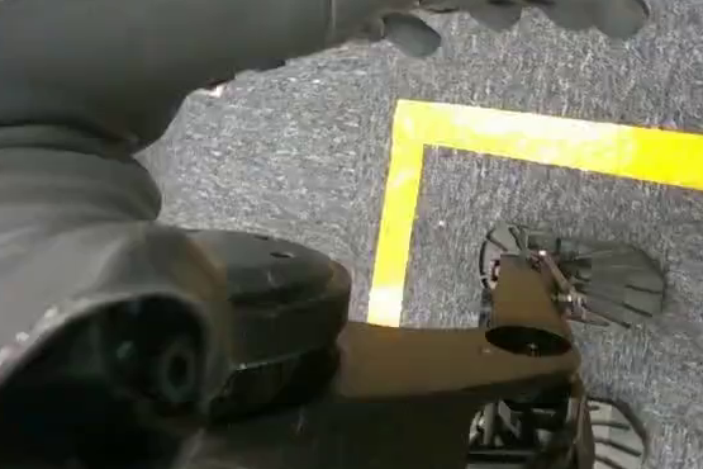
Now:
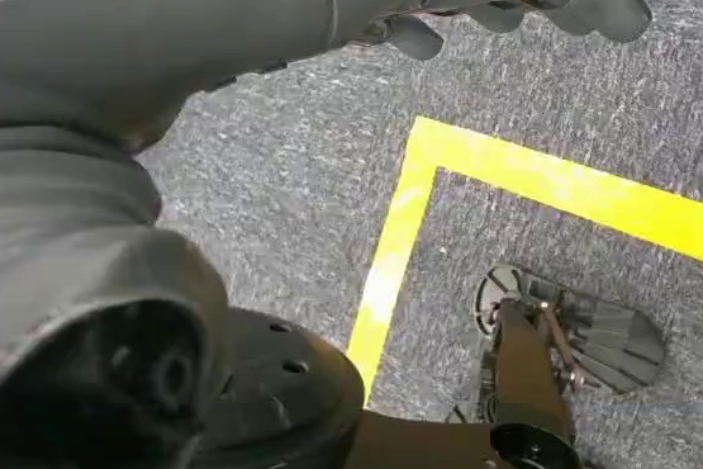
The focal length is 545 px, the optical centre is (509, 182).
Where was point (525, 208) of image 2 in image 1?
[513, 169]
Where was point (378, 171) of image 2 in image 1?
[369, 160]
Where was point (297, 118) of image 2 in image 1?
[285, 123]
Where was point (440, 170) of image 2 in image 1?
[427, 147]
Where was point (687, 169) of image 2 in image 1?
[660, 102]
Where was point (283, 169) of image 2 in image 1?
[278, 174]
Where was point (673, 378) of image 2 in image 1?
[676, 305]
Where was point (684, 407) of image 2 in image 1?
[691, 331]
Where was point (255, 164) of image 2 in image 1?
[251, 174]
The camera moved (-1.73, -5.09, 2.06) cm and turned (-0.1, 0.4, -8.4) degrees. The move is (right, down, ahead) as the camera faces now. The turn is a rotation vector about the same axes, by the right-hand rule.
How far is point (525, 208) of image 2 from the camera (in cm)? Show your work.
Same point in image 1: (513, 169)
Lens distortion: small
Without the rotation = (513, 169) rotated by (0.1, -0.4, 8.4) degrees = (511, 168)
Parallax in y = 168 - 208 = -40 px
Pixels from centre = 168 - 182 = -14 px
Depth = (focal length * move down - pixels from centre * move ahead) / parallax = (545 * (-5.09) - (-14) * 2.06) / (-40) = (-2774.05 - (-28.84)) / (-40) = -2745.21 / (-40) = 68.6 cm
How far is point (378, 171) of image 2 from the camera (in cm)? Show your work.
Same point in image 1: (369, 160)
Lens distortion: small
Without the rotation = (369, 160) rotated by (0.1, -0.4, 8.4) degrees = (370, 138)
Parallax in y = 138 - 171 = -33 px
Pixels from centre = 138 - 182 = -44 px
Depth = (focal length * move down - pixels from centre * move ahead) / parallax = (545 * (-5.09) - (-44) * 2.06) / (-33) = (-2774.05 - (-90.64)) / (-33) = -2683.41 / (-33) = 81.3 cm
